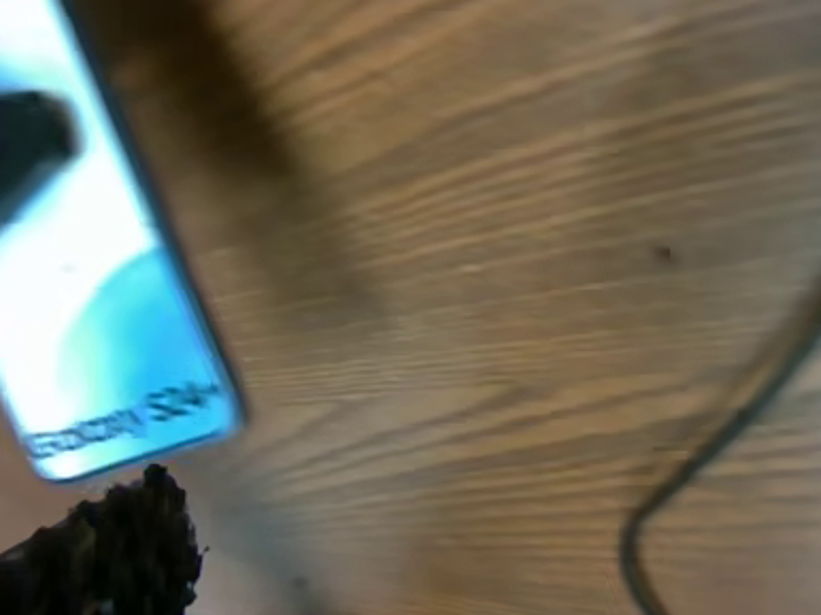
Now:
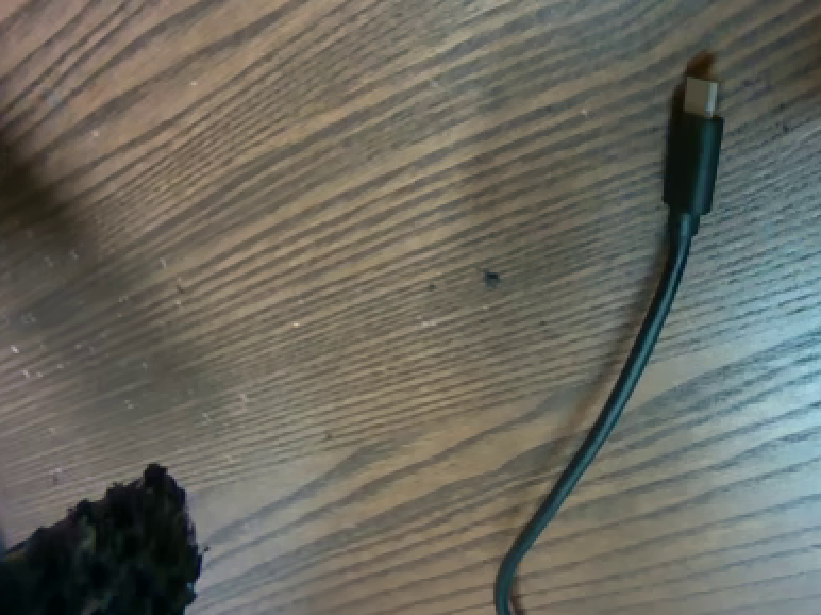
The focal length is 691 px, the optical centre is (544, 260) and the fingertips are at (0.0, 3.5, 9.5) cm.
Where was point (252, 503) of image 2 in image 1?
[405, 417]
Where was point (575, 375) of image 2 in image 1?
[732, 357]
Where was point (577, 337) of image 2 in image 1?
[741, 321]
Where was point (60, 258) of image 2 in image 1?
[271, 182]
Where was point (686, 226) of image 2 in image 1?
out of view
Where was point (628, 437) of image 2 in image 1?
[775, 423]
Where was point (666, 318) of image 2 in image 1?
out of view
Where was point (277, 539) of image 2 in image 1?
[422, 453]
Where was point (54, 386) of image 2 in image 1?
[254, 289]
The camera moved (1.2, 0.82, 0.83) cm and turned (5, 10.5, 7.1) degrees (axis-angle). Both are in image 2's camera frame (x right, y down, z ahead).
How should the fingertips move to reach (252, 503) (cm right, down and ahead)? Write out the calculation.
Match in image 1: (405, 417)
Lens distortion: small, but there's too little parallax to triangulate reliably
Depth ≈ 25.3 cm
Right of the camera = (x − centre x) × depth / focal length = (252 − 544) × 25.3 / 691 = -10.7 cm
Down from the camera = (y − centre y) × depth / focal length = (503 − 260) × 25.3 / 691 = 8.9 cm
From the fingertips = (right, down, depth) − fingertips = (-10.7, 8.9, 25.3) − (0.0, 3.5, 9.5) = (-10.7, 5.4, 15.8) cm
Is that point where the fingertips would close? no
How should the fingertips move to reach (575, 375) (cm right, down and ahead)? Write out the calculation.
Match in image 1: (732, 357)
Lens distortion: small
Without the rotation = (732, 357) rotated by (-5, -10.5, -7.1) degrees = (617, 399)
Disparity in x = 617 − 575 = 42 px
Pixels from centre = 617 − 544 = 73 px
Depth = (focal length × move right − pixels from centre × move ahead) / disparity = (691 × 1.2 − 73 × 0.83) / 42 = (829.2 − 60.59) / 42 = 768.61 / 42 = 18.3 cm
Right of the camera = (x − centre x) × depth / focal length = (575 − 544) × 18.3 / 691 = 0.8 cm
Down from the camera = (y − centre y) × depth / focal length = (375 − 260) × 18.3 / 691 = 3.0 cm
From the fingertips = (right, down, depth) − fingertips = (0.8, 3.0, 18.3) − (0.0, 3.5, 9.5) = (0.8, -0.5, 8.8) cm
Is that point where the fingertips would close? no
